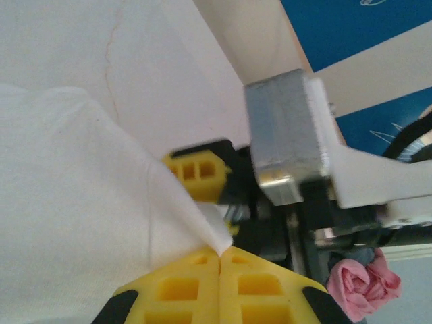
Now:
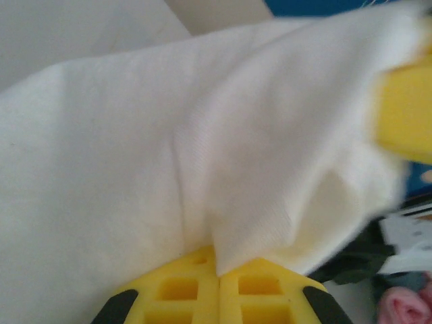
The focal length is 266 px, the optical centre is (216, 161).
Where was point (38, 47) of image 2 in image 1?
[48, 11]
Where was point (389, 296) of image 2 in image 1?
[340, 266]
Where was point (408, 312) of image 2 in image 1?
[352, 279]
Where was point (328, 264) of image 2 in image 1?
hidden
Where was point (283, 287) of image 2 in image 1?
on the gripper
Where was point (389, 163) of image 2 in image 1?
moved
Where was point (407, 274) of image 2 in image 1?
[360, 249]
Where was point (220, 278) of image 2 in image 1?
on the gripper
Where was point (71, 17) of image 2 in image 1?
out of view
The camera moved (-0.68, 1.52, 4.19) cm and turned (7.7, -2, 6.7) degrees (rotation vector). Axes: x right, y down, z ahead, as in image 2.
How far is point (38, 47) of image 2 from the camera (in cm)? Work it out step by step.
In image 1: (48, 11)
Lens distortion: small
With the camera's turn undone = (48, 11) rotated by (-7.7, 2, -6.7) degrees = (57, 75)
Parallax in y = 75 - 47 = 28 px
Pixels from centre = 75 - 161 = -86 px
Depth = (focal length * move down - pixels from centre * move ahead) / parallax = (266 * 1.52 - (-86) * 4.19) / 28 = (404.32 - (-360.34)) / 28 = 764.66 / 28 = 27.3 cm
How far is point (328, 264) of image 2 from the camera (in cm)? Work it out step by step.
In image 1: hidden, so can't triangulate
Depth ≈ 33.5 cm
